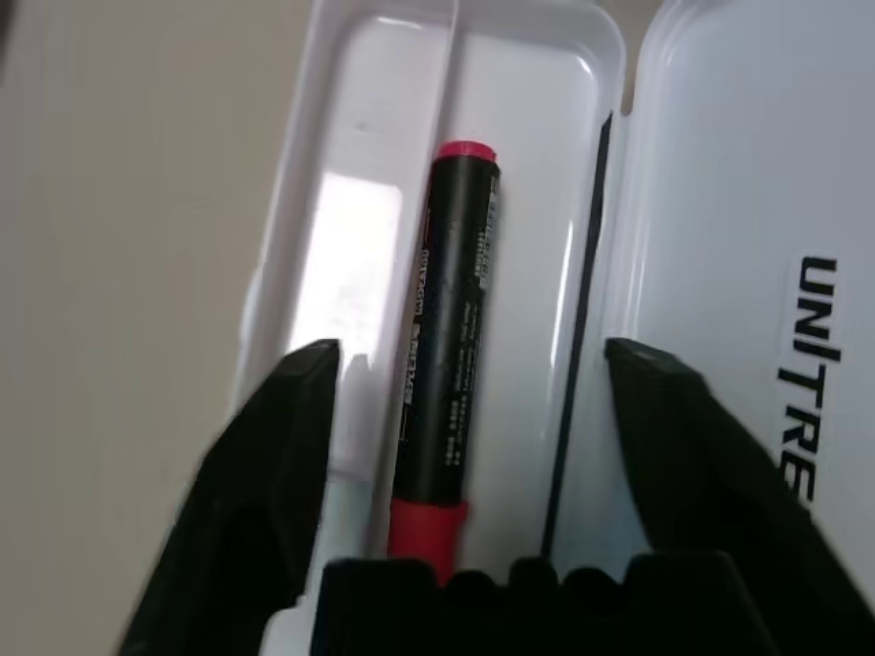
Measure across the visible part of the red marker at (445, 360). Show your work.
Actual span ~ 1.8 cm
Endpoints: (409, 356), (478, 364)
Apparent span = sqrt((478 - 409)**2 + (364 - 356)**2) = 69 px
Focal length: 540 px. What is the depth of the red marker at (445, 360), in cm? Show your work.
Distance = focal length * actual span / apparent span = 540 * 1.8 / 69 = 14.1 cm
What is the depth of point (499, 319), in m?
0.150
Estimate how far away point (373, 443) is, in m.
0.147
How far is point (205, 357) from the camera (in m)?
0.152
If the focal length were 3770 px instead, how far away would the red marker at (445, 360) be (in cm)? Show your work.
Distance = focal length * actual span / apparent span = 3770 * 1.8 / 69 = 98.3 cm
